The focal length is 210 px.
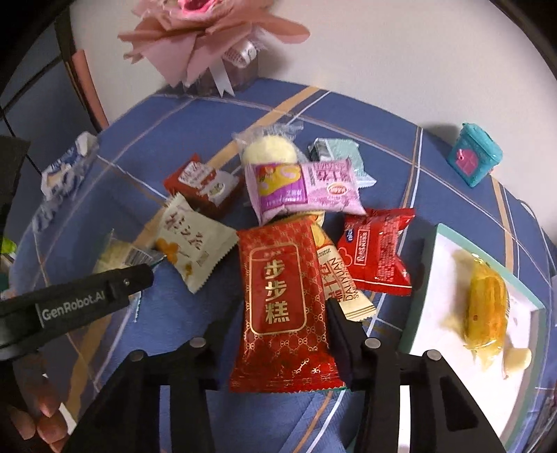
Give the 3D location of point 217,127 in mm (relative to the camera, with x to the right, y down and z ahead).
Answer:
(-99, -181, 280)

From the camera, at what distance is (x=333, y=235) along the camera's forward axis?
0.639 ft

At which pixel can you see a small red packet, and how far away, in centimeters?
(378, 254), 14.8 centimeters

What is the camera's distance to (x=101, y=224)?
203mm

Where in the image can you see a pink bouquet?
[209, 42]

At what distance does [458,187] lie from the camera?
0.236 metres

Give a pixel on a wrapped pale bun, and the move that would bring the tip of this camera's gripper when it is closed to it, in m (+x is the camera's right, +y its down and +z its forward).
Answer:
[268,150], offset (-0.015, -0.131, 0.070)

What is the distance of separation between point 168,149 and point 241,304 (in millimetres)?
272

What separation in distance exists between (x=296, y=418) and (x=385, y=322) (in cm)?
10.8

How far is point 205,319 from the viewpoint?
0.529ft

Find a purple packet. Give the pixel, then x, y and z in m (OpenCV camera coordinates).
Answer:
(303,188), at (0.017, -0.045, 0.165)

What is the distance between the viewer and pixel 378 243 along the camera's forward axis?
0.491ft

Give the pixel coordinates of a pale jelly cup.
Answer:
(519, 359)

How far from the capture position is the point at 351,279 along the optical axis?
0.144 m

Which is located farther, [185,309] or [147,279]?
[185,309]

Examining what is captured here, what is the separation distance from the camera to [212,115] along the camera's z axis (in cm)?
29.8

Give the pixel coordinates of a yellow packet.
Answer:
[486, 307]

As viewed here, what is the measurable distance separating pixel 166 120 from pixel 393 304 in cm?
44.3

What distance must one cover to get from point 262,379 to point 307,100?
40.4cm

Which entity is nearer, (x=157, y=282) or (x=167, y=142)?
(x=157, y=282)

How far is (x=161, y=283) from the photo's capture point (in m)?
0.174

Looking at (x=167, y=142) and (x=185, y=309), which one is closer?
(x=185, y=309)

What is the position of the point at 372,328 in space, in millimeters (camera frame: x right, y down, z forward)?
(75, 69, 158)
